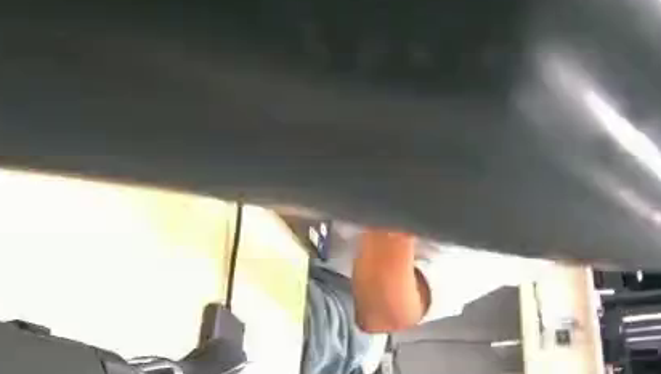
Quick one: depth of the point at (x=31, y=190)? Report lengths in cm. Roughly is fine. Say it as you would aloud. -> Forty-three centimetres.
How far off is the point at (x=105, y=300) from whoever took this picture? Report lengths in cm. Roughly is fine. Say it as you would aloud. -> Forty-seven centimetres.
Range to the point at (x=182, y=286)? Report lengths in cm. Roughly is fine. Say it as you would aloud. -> Fifty-six centimetres.
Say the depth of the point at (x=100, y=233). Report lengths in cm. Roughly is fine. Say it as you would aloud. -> Forty-eight centimetres.
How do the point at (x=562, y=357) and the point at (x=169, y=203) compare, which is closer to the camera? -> The point at (x=169, y=203).
